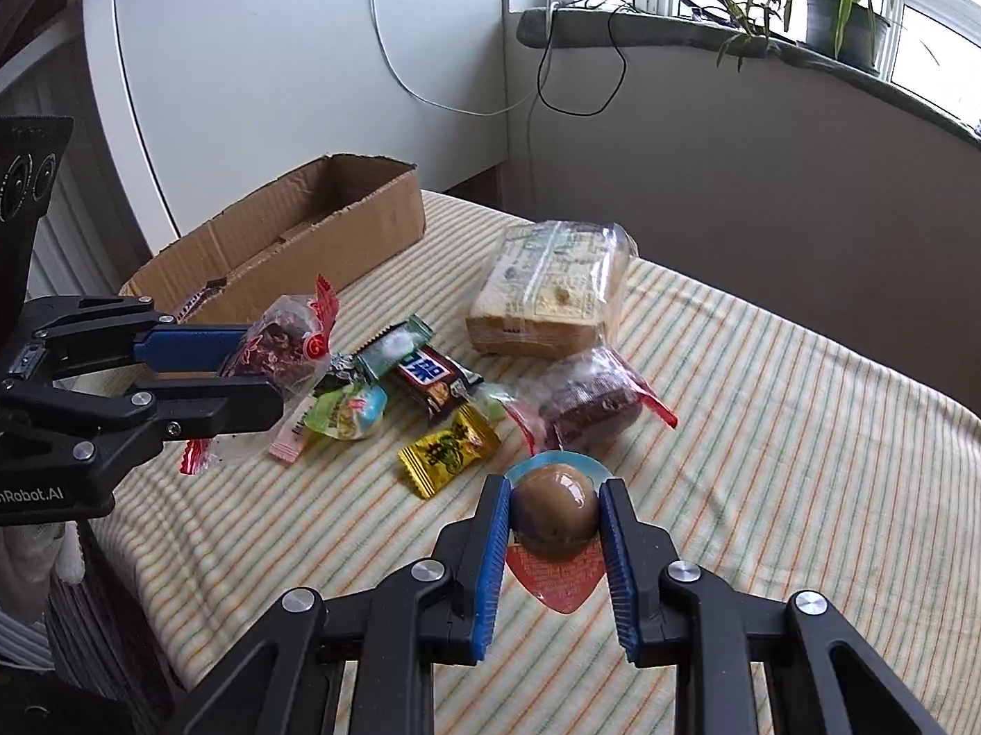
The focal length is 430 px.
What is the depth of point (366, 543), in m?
0.176
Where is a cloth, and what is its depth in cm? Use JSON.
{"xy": [807, 468], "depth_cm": 20.1}
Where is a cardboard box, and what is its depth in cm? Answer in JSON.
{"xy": [340, 214], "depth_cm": 25.4}
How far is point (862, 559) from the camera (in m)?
0.162
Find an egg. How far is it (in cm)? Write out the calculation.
Location: (556, 511)
Opposite edges: (554, 463), (554, 559)
Size in the image = 559 − 463 = 96 px
Actual size ≈ 2.7 cm
Depth = focal length × actual size / size in the image = 430 × 2.7 / 96 = 12.1 cm
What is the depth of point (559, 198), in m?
0.769
